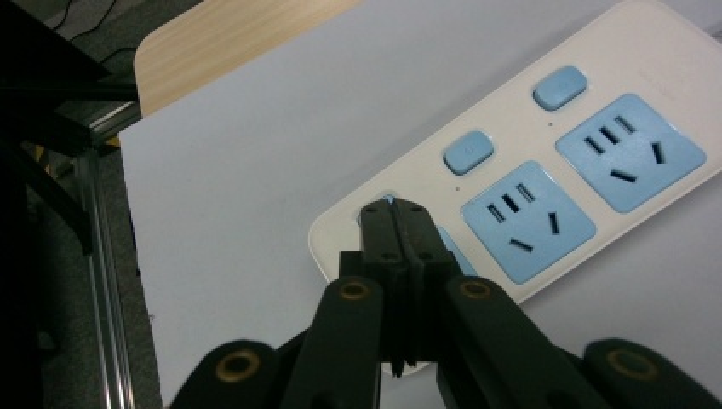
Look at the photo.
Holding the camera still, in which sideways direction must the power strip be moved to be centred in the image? Left
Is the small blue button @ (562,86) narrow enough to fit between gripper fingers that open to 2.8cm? Yes
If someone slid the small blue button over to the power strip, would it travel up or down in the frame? Down
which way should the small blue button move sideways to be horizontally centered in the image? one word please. Left
